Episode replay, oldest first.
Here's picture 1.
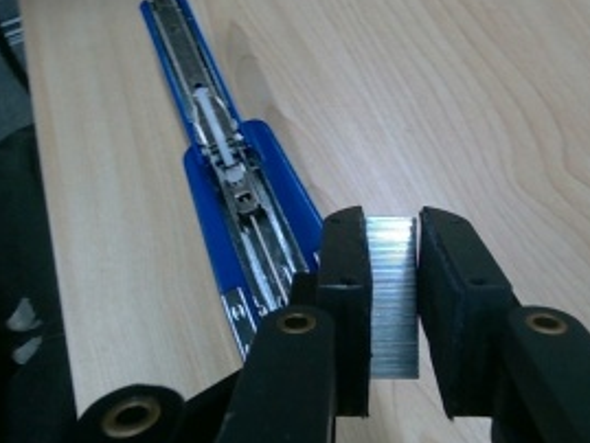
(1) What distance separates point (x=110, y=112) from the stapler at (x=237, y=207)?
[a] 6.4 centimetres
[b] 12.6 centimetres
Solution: [b] 12.6 centimetres
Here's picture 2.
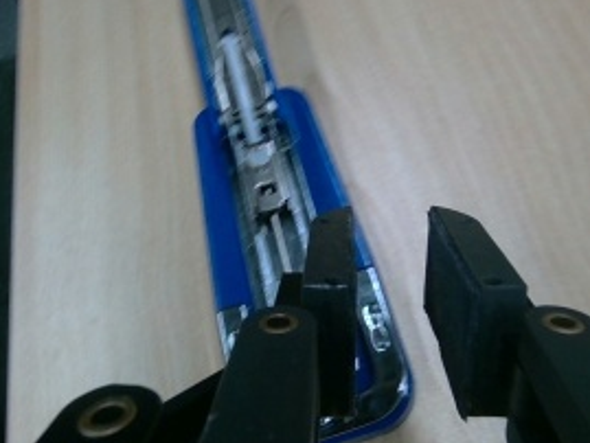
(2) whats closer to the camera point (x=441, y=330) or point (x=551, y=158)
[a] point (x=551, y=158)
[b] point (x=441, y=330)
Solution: [b] point (x=441, y=330)
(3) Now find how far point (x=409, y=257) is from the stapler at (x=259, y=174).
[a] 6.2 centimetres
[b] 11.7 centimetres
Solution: [a] 6.2 centimetres
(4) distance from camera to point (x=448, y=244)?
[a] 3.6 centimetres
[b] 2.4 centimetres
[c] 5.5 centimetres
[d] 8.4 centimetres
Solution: [d] 8.4 centimetres
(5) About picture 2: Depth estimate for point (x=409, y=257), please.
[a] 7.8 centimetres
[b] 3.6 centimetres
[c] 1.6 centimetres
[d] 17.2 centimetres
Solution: [d] 17.2 centimetres
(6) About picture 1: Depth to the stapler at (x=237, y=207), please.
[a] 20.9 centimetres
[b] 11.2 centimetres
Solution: [a] 20.9 centimetres
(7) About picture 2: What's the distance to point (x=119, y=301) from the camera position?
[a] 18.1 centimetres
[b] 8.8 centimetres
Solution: [a] 18.1 centimetres
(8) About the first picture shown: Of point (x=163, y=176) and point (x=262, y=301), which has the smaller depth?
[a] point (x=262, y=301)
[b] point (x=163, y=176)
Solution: [a] point (x=262, y=301)
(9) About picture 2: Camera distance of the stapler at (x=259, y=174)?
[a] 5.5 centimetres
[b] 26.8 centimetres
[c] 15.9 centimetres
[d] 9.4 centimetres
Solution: [c] 15.9 centimetres
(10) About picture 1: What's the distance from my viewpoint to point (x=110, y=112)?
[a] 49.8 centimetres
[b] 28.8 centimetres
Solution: [b] 28.8 centimetres
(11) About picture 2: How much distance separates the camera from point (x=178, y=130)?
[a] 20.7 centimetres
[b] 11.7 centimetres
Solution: [a] 20.7 centimetres
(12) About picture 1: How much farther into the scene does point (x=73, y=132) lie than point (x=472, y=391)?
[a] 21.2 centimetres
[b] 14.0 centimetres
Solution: [a] 21.2 centimetres
